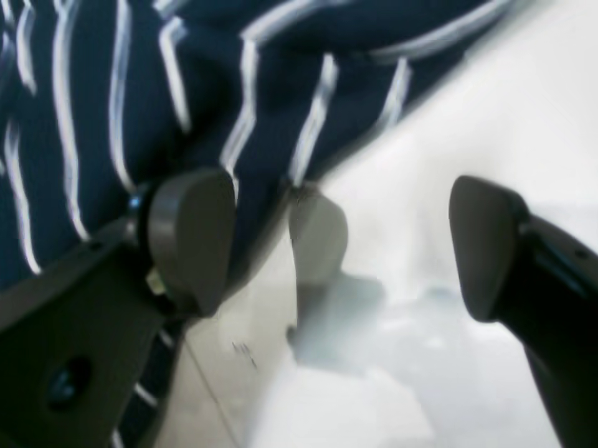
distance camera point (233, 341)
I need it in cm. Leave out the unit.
19.1
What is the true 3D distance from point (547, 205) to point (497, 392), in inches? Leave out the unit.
3.3
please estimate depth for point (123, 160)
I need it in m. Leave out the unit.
0.159
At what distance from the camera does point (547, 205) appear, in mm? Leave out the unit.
122
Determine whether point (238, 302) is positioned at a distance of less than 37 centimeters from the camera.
Yes
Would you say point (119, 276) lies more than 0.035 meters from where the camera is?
Yes
